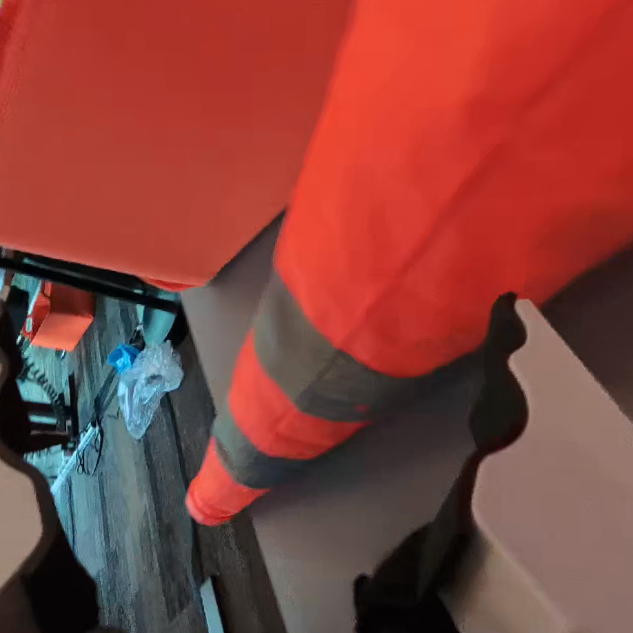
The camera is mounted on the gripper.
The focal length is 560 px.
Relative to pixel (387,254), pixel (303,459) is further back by 6 inches.
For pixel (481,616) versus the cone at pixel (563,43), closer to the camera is pixel (481,616).
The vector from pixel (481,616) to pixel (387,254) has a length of 7 inches.
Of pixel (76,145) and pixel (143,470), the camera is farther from pixel (143,470).
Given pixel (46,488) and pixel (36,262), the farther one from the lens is pixel (36,262).
